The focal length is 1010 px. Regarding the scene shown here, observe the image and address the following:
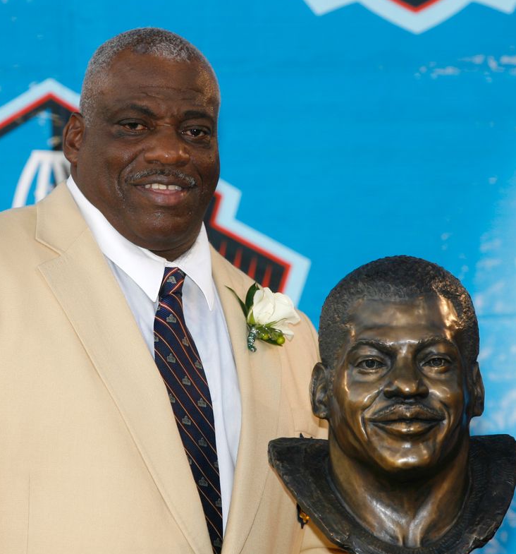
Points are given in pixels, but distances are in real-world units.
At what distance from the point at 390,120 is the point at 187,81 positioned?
112 cm

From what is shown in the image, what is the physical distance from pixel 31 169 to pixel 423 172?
146 cm

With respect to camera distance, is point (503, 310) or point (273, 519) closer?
point (273, 519)

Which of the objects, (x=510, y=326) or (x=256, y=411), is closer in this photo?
(x=256, y=411)

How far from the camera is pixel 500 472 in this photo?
8.05 feet

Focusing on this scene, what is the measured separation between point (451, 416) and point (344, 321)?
32 centimetres

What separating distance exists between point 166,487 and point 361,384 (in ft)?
2.15

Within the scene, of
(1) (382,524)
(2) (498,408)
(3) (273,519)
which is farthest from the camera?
(2) (498,408)

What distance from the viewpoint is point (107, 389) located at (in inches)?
104

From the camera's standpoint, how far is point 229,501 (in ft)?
9.22

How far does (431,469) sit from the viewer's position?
2.25 metres

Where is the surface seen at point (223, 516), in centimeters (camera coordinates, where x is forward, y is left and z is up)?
(280, 10, -66)

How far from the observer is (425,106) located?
12.4ft

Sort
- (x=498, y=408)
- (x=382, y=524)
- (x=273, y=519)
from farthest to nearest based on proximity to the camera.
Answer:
1. (x=498, y=408)
2. (x=273, y=519)
3. (x=382, y=524)

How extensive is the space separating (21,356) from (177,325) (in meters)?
0.47

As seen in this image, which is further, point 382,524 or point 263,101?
point 263,101

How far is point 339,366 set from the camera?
2.34 metres

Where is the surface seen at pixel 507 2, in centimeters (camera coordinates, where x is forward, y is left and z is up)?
(380, -94, 103)

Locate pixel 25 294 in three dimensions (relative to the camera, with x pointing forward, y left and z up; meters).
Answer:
(2.69, 0.62, -0.05)

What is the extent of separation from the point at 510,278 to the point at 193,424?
1.52 m

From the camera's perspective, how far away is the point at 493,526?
7.58 feet

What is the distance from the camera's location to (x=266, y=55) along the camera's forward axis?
380cm

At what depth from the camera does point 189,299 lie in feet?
10.0
